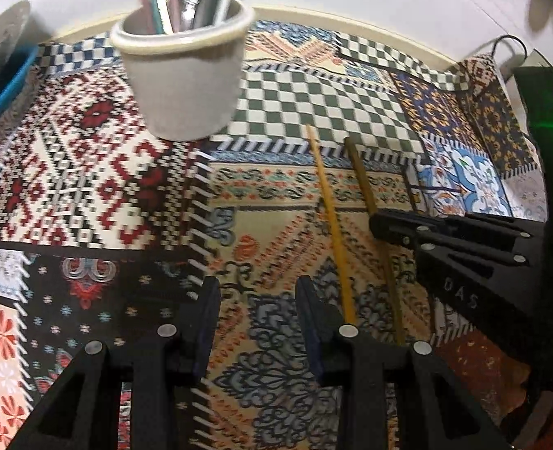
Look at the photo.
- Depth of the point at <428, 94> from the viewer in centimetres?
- About 28.0 centimeters.
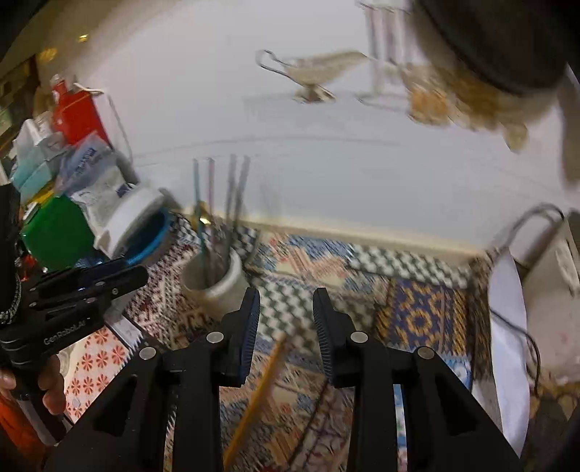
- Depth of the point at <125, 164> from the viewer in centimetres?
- About 45.0 centimeters.
